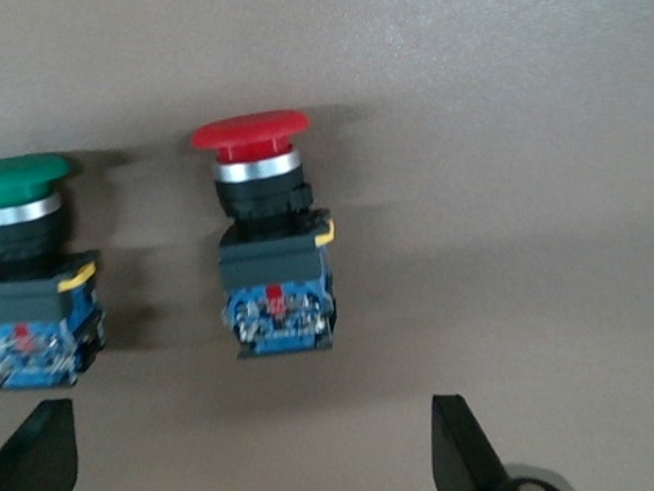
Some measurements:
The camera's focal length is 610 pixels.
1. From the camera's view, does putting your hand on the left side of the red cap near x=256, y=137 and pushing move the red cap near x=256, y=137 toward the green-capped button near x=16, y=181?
no
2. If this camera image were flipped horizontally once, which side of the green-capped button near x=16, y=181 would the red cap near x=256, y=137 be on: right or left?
left
